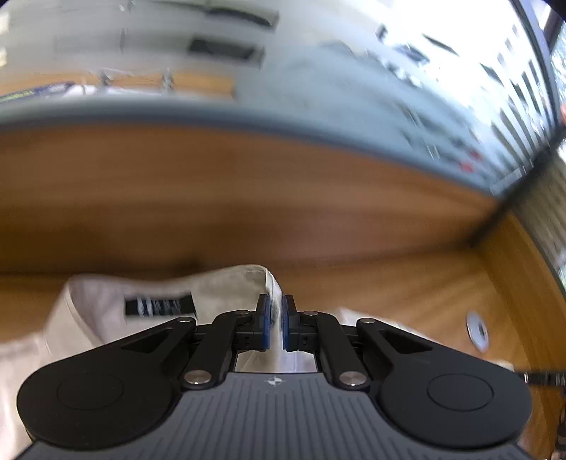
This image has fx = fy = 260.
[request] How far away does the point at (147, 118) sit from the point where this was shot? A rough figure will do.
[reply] 10 cm
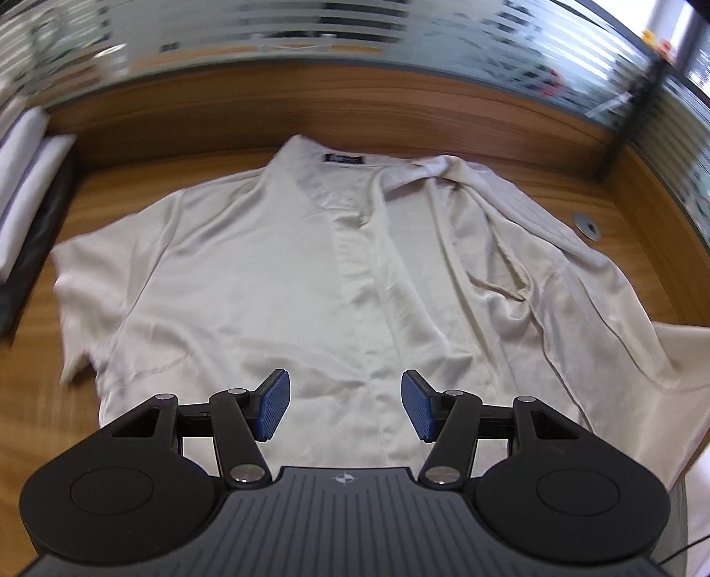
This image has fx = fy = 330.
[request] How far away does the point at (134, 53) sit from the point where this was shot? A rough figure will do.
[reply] 27 cm
